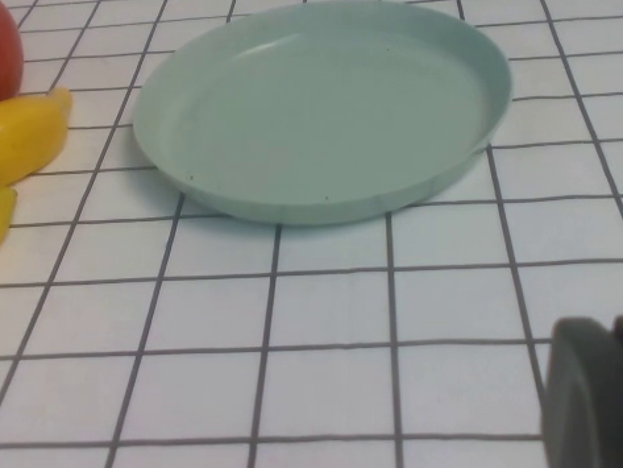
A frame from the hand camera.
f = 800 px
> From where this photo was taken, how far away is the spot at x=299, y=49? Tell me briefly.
0.480 metres or so.
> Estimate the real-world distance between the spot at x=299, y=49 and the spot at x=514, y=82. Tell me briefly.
It comes to 0.139 metres.
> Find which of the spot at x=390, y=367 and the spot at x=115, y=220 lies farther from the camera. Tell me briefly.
The spot at x=115, y=220.
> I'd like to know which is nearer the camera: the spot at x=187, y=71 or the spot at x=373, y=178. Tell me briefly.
The spot at x=373, y=178 is the nearer one.
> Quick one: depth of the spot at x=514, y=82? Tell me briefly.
Roughly 0.401 metres.
